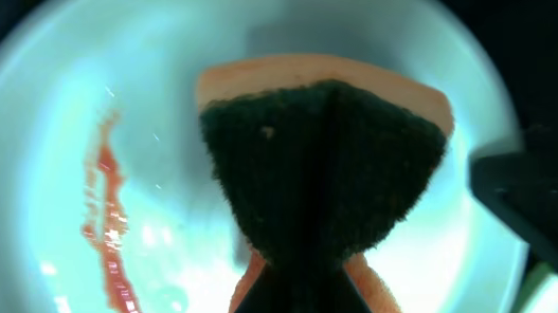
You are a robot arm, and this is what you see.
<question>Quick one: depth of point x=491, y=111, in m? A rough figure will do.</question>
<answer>0.13 m</answer>
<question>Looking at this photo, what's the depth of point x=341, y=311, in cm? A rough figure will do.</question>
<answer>6 cm</answer>
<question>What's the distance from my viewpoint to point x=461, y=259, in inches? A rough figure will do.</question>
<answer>6 in</answer>
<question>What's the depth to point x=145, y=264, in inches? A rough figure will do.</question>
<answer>5 in</answer>
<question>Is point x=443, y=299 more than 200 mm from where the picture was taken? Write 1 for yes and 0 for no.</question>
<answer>0</answer>
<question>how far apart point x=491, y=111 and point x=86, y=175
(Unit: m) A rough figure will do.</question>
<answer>0.15 m</answer>
